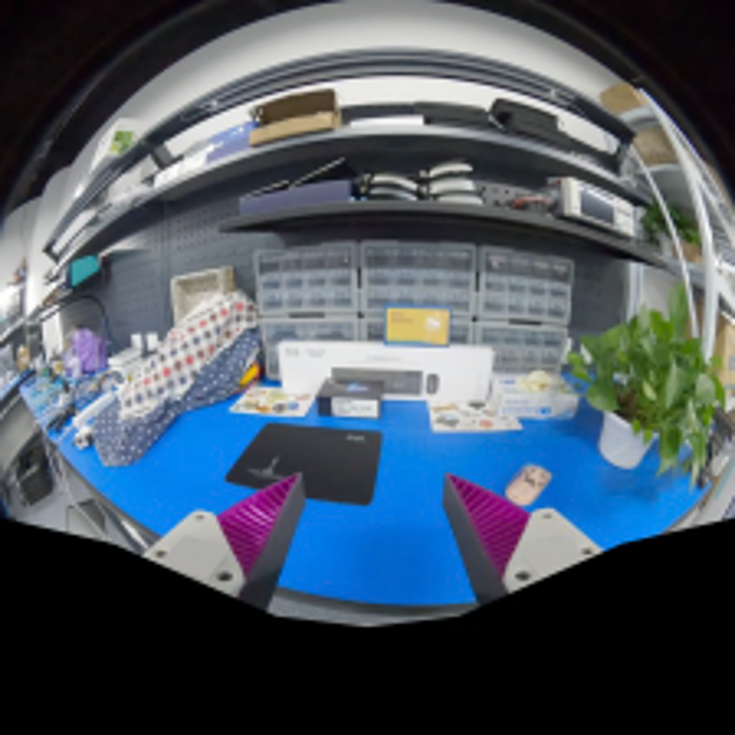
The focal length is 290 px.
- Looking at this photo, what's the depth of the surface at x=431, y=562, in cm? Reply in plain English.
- From where the picture was taken, the surface at x=431, y=562 is about 29.4 cm away.
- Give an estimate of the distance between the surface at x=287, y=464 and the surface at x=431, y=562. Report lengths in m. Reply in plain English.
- Between the surface at x=287, y=464 and the surface at x=431, y=562, the distance is 0.305 m.
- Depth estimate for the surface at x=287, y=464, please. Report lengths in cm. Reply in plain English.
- The distance from the camera to the surface at x=287, y=464 is 48.6 cm.
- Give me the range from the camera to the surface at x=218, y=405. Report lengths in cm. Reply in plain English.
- The surface at x=218, y=405 has a depth from the camera of 69.9 cm.
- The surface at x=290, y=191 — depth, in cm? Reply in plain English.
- Looking through the camera, the surface at x=290, y=191 is about 55.7 cm away.
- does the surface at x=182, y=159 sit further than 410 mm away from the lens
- Yes
